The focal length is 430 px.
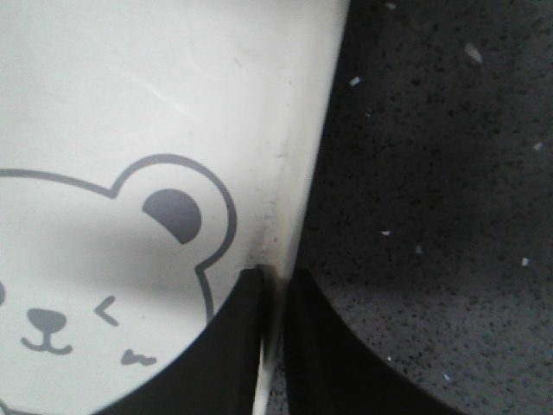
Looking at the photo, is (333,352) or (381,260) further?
(381,260)

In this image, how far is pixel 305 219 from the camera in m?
0.096

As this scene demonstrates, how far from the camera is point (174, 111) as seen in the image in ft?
0.403

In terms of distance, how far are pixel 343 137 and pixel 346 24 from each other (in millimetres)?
43

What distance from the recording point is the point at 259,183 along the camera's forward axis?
11.1 cm

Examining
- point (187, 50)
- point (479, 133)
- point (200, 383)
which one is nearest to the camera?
point (200, 383)

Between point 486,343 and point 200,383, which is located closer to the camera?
point 200,383

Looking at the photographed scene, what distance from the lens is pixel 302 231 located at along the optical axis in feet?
0.310

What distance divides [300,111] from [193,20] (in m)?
0.037

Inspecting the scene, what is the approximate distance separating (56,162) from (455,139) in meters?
0.123

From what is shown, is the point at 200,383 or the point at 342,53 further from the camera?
the point at 342,53

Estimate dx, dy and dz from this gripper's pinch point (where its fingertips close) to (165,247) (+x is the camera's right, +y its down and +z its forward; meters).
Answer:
(-0.034, -0.014, 0.012)

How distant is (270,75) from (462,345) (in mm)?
116

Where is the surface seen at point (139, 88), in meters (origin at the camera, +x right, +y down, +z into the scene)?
(-0.038, -0.030, 0.121)

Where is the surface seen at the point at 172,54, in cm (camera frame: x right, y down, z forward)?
(-2.9, -3.9, 12.0)

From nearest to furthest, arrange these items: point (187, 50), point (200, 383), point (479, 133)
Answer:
1. point (200, 383)
2. point (187, 50)
3. point (479, 133)

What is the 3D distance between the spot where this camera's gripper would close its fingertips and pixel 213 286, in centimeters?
2.5

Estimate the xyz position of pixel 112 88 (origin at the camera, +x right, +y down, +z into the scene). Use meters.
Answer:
(-0.046, -0.030, 0.121)

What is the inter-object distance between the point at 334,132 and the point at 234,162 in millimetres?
30

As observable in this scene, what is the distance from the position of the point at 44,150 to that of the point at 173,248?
1.81 inches

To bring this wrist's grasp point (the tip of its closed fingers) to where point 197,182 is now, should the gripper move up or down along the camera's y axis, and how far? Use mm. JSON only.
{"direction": "up", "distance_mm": 33}

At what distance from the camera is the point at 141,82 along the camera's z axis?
121 mm

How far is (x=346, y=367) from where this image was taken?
73 millimetres

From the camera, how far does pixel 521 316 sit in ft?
0.485

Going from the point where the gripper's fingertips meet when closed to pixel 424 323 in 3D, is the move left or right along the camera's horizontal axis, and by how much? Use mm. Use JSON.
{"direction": "right", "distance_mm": 52}

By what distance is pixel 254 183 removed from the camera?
0.115 meters

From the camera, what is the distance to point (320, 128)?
0.137 m
